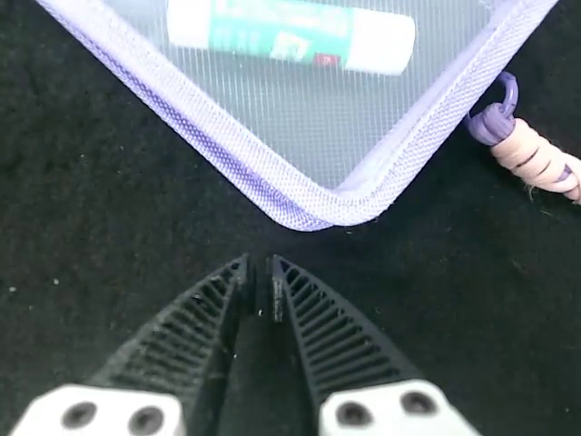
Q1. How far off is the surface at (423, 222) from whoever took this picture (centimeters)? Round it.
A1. I'd say 18 centimeters.

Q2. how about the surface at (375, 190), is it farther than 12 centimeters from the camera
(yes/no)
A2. yes

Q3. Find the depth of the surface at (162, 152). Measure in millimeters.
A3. Depth: 168 millimeters.

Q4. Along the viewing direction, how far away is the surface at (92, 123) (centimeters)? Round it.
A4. Close to 16 centimeters.

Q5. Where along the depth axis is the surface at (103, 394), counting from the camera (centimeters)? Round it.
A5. About 8 centimeters.

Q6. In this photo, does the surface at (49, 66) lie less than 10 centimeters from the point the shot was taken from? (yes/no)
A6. no

